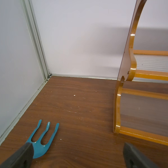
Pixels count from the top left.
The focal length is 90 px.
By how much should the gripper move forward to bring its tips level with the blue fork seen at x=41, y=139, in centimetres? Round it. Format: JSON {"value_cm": 11}
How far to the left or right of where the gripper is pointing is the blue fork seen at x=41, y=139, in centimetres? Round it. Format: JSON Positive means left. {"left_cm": 10}
